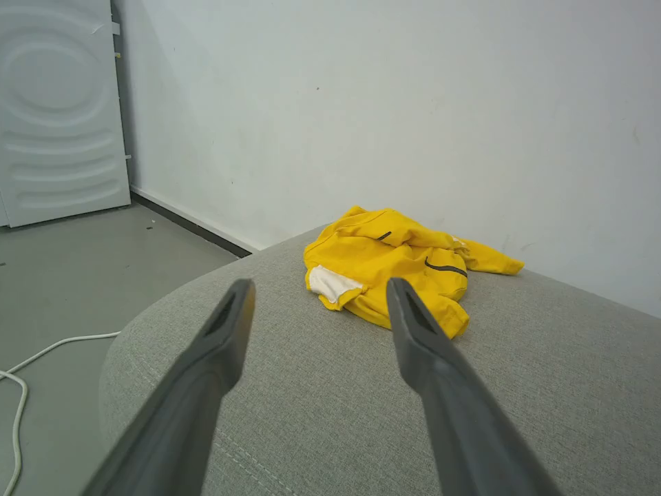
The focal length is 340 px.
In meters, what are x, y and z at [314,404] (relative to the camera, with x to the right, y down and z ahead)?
(-0.013, 0.124, 0.275)

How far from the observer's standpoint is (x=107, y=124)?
1241 millimetres

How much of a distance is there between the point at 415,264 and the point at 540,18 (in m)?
0.498

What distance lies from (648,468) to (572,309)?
0.689ft

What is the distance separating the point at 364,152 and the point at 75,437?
0.803 metres

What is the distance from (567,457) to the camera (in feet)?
0.789

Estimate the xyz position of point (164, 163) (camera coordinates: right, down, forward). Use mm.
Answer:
(-641, -324, 1307)

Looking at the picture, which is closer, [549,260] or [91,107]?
[549,260]

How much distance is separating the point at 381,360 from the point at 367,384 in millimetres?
29

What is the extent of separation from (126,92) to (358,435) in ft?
5.024

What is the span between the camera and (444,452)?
0.066 metres

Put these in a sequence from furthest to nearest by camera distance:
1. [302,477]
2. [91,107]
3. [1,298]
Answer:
1. [91,107]
2. [1,298]
3. [302,477]

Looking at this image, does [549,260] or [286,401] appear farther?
[549,260]

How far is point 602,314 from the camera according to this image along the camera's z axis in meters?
0.413

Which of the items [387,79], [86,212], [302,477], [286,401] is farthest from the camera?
[86,212]

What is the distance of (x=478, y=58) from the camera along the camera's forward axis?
0.618 metres

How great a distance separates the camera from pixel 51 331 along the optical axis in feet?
2.679

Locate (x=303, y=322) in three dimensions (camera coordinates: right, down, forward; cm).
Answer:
(-2.8, 7.5, 35.0)

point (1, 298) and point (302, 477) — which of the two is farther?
point (1, 298)

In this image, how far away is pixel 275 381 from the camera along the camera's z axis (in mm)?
291

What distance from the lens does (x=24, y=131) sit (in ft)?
3.460

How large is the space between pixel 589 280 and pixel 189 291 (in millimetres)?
682

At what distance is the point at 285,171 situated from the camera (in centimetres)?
97.3
